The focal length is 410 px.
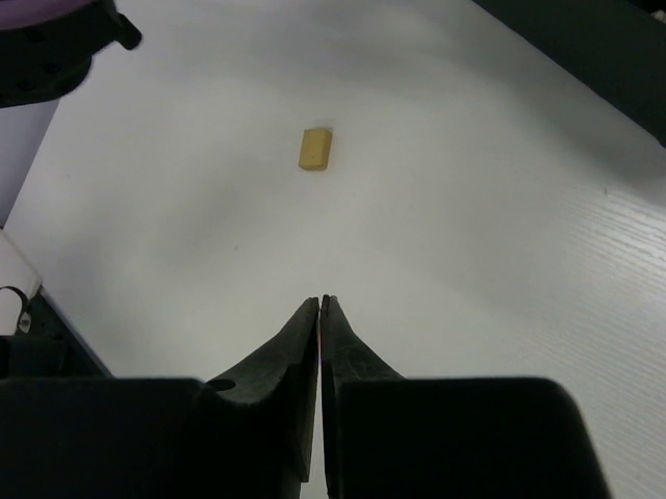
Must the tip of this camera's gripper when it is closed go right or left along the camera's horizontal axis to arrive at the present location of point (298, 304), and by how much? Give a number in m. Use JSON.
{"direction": "left", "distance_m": 0.025}

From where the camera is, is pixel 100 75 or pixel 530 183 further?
pixel 100 75

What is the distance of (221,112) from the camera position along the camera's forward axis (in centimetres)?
41.8

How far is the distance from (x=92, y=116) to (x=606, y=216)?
591 mm

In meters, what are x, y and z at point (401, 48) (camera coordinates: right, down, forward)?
(0.053, -0.164, 0.327)

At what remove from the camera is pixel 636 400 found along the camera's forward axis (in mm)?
220

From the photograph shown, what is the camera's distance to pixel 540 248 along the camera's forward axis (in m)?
0.255

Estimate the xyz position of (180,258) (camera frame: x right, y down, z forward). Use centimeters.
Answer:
(-15.5, 0.6, 41.2)

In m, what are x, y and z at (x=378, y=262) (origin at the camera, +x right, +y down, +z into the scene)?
(0.032, 0.007, 0.307)

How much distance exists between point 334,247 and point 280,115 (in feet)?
0.464

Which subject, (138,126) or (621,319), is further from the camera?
(138,126)

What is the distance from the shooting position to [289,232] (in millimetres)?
351

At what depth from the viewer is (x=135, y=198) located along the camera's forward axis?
1.524 ft

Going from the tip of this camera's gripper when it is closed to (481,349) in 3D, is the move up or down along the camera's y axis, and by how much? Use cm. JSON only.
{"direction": "down", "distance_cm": 4.3}

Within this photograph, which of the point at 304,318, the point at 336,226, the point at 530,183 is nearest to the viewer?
the point at 304,318

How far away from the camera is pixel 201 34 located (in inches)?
17.93

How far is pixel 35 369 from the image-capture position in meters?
0.436

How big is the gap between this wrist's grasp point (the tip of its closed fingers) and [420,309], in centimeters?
15.3

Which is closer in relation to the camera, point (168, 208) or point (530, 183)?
point (530, 183)

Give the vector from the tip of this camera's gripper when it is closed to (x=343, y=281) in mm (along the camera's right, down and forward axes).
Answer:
(12, 3, 169)

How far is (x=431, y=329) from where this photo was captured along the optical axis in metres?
0.280

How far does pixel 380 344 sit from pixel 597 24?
223mm

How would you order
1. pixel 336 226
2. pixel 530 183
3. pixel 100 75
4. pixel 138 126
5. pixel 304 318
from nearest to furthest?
pixel 304 318
pixel 530 183
pixel 336 226
pixel 138 126
pixel 100 75

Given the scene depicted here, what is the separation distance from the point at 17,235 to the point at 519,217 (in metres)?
0.667

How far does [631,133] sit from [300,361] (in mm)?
253

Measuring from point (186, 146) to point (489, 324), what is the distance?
13.73 inches

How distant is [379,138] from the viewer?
0.324 metres
